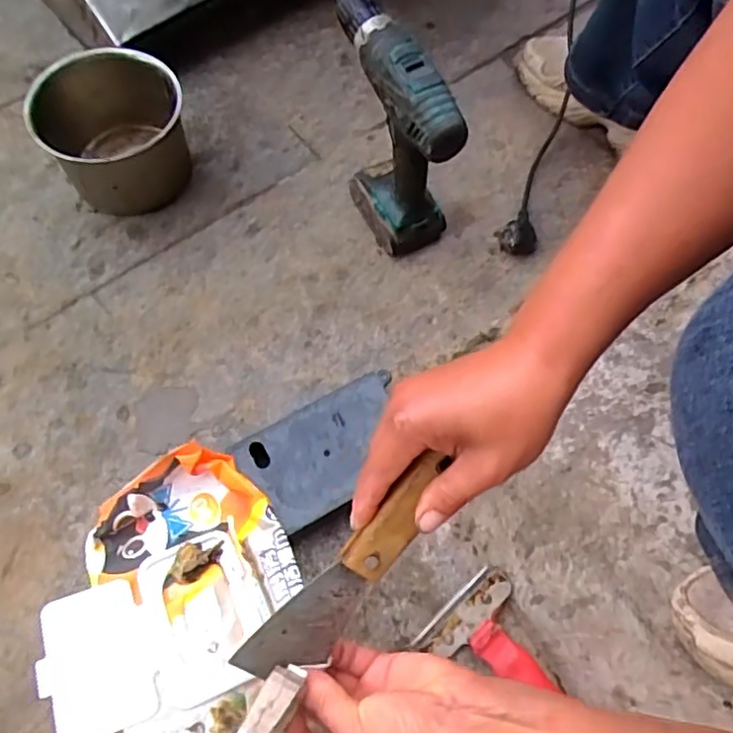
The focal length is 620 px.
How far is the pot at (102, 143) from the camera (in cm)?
73.6
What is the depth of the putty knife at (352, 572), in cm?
34.3
